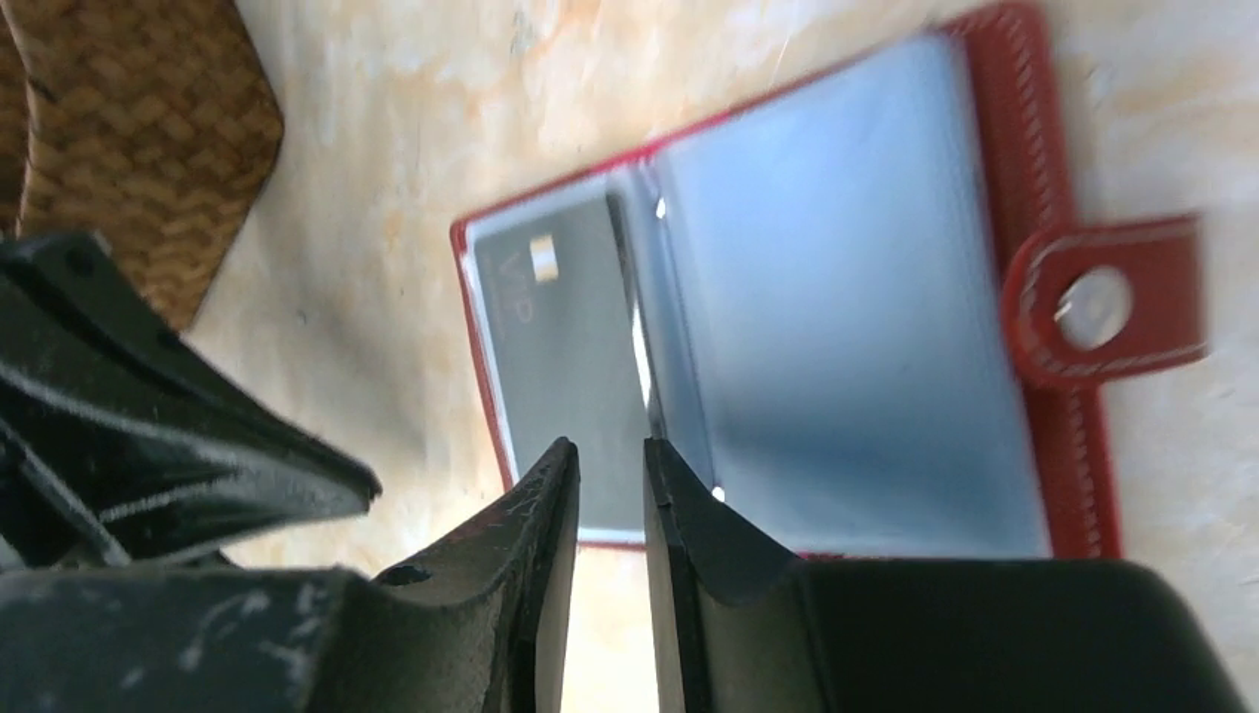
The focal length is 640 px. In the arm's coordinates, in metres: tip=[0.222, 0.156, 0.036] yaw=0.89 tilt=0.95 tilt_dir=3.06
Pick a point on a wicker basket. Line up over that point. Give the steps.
Wicker basket: at (141, 125)
Spot straight below the gripper: (672, 429)
Offset right in the picture ≈ -0.196 m
Offset up in the picture ≈ 0.093 m
Picture right, in the arm's axes = (cos(yaw), sin(yaw)) = (cos(0.89), sin(0.89)) = (0.629, 0.777)
Picture up, in the arm's axes = (-sin(yaw), cos(yaw)) = (-0.777, 0.629)
Move = offset right × picture right + offset up × picture up = -0.196 × (0.629, 0.777) + 0.093 × (-0.777, 0.629) = (-0.196, -0.094) m
Target = tip + move = (0.222, 0.156) + (-0.196, -0.094) = (0.026, 0.062) m
Length of the move = √((-0.196)² + (-0.094)²) = 0.217 m
Lined up already (within 0.02 m)? 0.217 ≥ 0.02, so no
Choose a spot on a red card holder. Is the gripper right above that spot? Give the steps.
Red card holder: at (1060, 256)
Spot straight below the gripper: (672, 429)
Offset right in the picture ≈ 0.083 m
Offset up in the picture ≈ 0.043 m
Picture right, in the arm's axes = (cos(yaw), sin(yaw)) = (cos(0.89), sin(0.89)) = (0.629, 0.777)
Picture up, in the arm's axes = (-sin(yaw), cos(yaw)) = (-0.777, 0.629)
Move = offset right × picture right + offset up × picture up = 0.083 × (0.629, 0.777) + 0.043 × (-0.777, 0.629) = (0.019, 0.092) m
Target = tip + move = (0.222, 0.156) + (0.019, 0.092) = (0.241, 0.248) m
Length of the move = √(0.019² + 0.092²) = 0.094 m
Lined up (within 0.02 m)? 0.094 ≥ 0.02, so no
